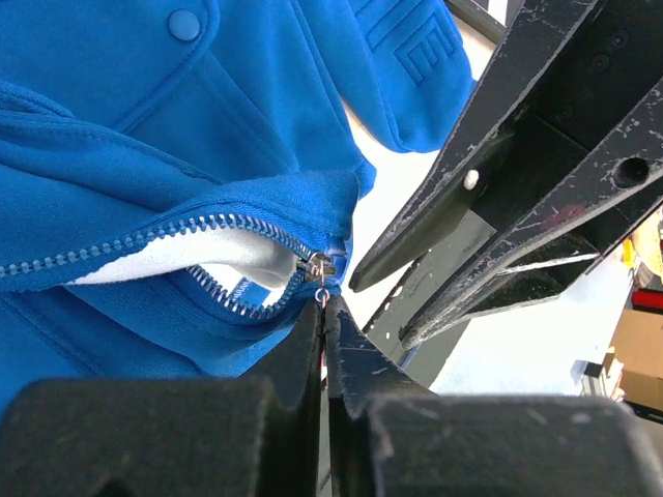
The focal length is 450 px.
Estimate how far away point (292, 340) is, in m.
0.11
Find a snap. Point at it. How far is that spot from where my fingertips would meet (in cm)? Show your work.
Where the fingertips would meet: pixel (327, 307), depth ≈ 14.9 cm
Snap: pixel (183, 23), depth ≈ 22.7 cm
Ahead = object depth − fingertip depth = 22.7 − 14.9 = 7.8 cm
Right of the fingertips ≈ -7.3 cm
Down from the fingertips ≈ -13.4 cm
Distance = √(ahead² + right² + down²) = √(7.8² + (-7.3)² + (-13.4)²) = 17.1 cm
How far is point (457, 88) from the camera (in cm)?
36.9
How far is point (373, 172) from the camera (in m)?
0.34
